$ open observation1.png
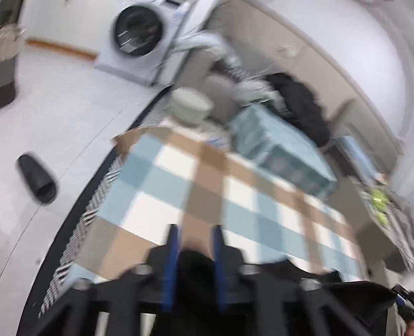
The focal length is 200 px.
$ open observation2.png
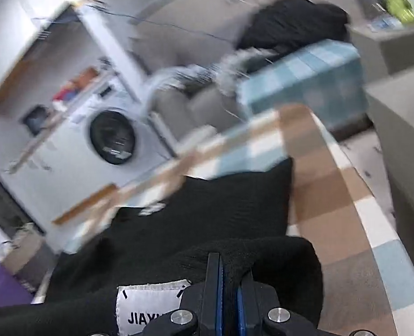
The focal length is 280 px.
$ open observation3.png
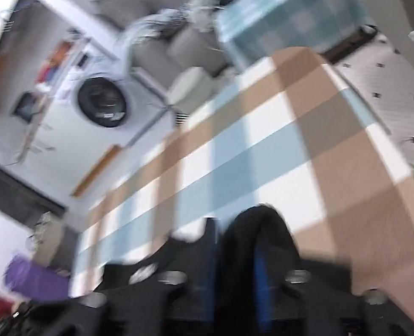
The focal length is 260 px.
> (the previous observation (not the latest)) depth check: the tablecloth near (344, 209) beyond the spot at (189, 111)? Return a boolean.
false
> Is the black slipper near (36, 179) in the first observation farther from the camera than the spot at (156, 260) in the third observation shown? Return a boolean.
true
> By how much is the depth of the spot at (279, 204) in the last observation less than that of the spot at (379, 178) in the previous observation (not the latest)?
663 millimetres
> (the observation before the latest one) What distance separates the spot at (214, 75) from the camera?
2069 millimetres
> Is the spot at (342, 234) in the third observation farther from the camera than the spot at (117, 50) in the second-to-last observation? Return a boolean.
false
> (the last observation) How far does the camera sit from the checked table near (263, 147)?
327 millimetres
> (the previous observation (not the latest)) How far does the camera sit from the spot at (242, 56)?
1772 millimetres
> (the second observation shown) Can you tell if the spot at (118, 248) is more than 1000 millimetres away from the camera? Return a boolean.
false
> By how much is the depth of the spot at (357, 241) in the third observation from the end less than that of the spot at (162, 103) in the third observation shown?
1563 millimetres
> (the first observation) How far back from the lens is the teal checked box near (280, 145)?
1112 millimetres
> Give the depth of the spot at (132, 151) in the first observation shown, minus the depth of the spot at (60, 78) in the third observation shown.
-1746 millimetres
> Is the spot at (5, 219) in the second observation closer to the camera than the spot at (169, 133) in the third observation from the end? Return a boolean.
false
